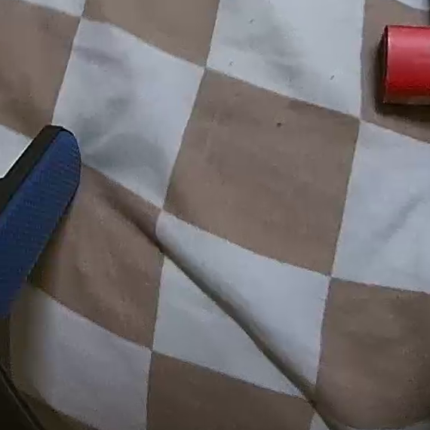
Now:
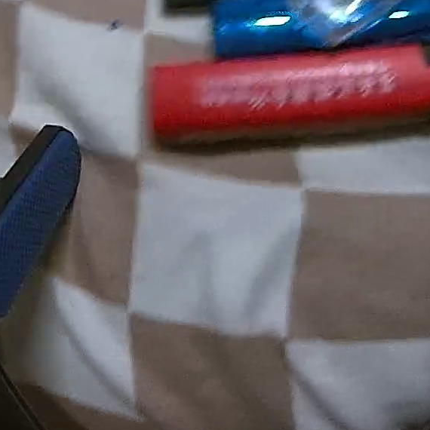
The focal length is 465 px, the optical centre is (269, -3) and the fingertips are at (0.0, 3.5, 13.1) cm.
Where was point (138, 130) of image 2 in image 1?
[360, 86]
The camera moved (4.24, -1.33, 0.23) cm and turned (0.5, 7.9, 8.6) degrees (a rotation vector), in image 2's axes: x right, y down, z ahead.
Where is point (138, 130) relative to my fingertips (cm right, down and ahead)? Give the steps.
Match in image 1: (360, 86)
Lens distortion: noticeable, but triangulation still works here
With the camera's turn undone = (360, 86) rotated by (-0.5, -7.9, -8.6) degrees = (307, 79)
Parallax in x = 307 - 138 = 169 px
Pixels from centre = 307 - 269 = 38 px
Depth = (focal length * move right - pixels from centre * move ahead) / parallax = (465 * 4.24 - 38 * 0.23) / 169 = (1971.6 - 8.74) / 169 = 1962.86 / 169 = 11.6 cm
Right of the camera ~ -3.5 cm
Down from the camera ~ 3.5 cm
From the fingertips = (right, down, depth) - fingertips = (-3.5, 3.5, 11.6) - (0.0, 3.5, 13.1) = (-3.5, 0.0, -1.5) cm
If I closed now, would that point be between the fingertips? maybe
